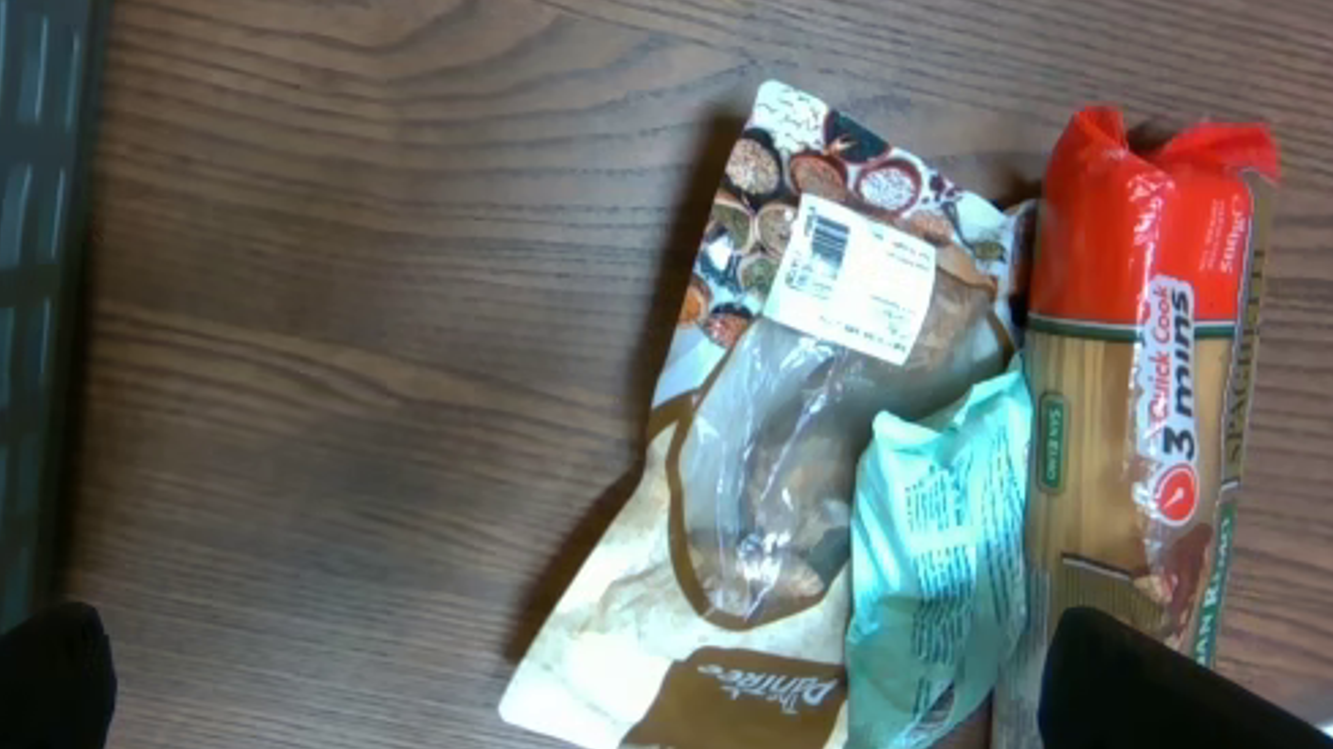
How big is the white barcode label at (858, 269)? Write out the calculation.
True size: about 3.9 cm
Edges: (833, 342), (875, 224)
Size in the image = sqrt((875 - 833)^2 + (342 - 224)^2) = 125 px
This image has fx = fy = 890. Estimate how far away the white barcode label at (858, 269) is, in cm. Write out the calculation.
Depth = focal length * true size / size in the image = 890 * 3.9 / 125 = 27.8 cm
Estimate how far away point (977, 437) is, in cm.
28.1
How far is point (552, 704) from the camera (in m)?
0.309
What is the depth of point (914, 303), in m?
0.283
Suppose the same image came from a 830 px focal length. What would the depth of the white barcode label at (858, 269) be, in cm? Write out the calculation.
Depth = focal length * true size / size in the image = 830 * 3.9 / 125 = 25.9 cm
